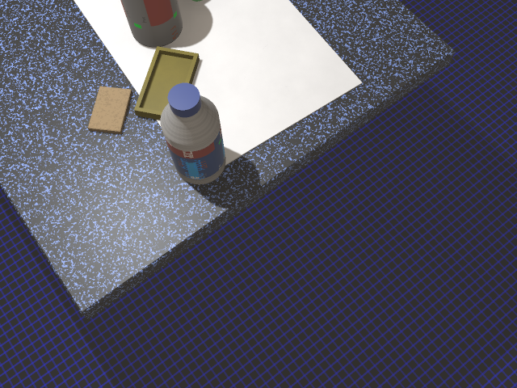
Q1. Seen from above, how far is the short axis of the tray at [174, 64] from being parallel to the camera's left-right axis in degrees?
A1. around 15°

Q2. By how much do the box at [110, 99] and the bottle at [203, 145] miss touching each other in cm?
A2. around 7.3 centimeters

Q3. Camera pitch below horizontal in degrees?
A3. around 67°

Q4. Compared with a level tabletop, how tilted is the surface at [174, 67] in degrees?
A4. around 0°

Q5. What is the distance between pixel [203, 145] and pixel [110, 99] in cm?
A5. around 18.3 centimeters

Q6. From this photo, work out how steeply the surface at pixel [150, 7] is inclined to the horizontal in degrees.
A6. around 90°

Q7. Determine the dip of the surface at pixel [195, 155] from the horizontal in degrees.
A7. around 90°

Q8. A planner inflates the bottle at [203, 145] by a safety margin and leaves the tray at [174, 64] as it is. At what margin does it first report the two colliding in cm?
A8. around 2.7 centimeters

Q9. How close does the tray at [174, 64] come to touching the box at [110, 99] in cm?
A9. around 1.2 centimeters

